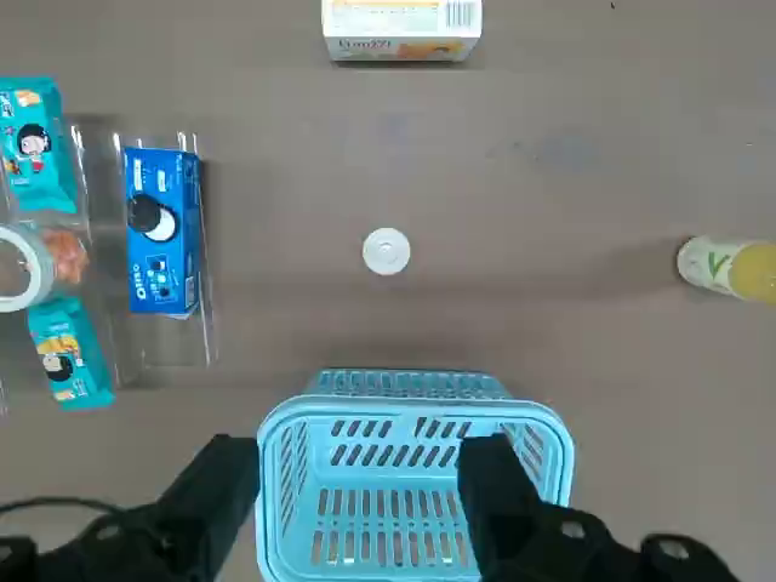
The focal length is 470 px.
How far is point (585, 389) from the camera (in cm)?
64.8
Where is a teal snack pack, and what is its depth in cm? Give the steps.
Position in the image: (36, 154)
Opposite edges: (22, 78), (45, 209)
Size in pixels = √((45 − 22)² + (209 − 78)²) = 133 px
Real size ≈ 11.9 cm
Distance from the camera = focal length × real size / size in pixels = 470 × 11.9 / 133 = 42.1 cm
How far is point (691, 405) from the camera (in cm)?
66.0
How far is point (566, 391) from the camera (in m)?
0.647
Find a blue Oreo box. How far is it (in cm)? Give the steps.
Position in the image: (163, 176)
Opposite edges: (162, 149), (162, 313)
Size in pixels = 313 − 149 = 164 px
Real size ≈ 17.4 cm
Distance from the camera = focal length × real size / size in pixels = 470 × 17.4 / 164 = 49.9 cm
